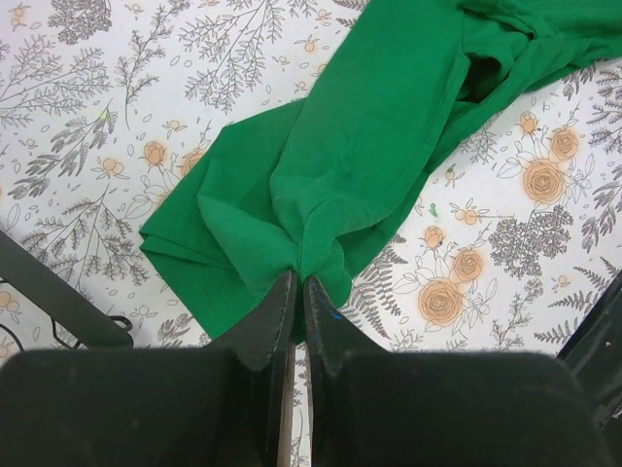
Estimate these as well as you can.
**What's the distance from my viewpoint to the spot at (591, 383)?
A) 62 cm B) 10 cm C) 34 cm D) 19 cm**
C) 34 cm

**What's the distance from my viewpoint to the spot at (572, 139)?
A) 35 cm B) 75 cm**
A) 35 cm

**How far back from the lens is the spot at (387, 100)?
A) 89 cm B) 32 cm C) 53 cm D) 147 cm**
B) 32 cm

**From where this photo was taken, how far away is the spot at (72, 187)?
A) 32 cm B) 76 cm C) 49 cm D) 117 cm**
A) 32 cm

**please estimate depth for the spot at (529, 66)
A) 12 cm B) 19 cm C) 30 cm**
C) 30 cm

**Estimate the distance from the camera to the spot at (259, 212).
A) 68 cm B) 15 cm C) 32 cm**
C) 32 cm

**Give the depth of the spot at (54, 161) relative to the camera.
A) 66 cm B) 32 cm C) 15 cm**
B) 32 cm

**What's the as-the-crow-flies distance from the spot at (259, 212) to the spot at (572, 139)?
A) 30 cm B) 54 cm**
A) 30 cm

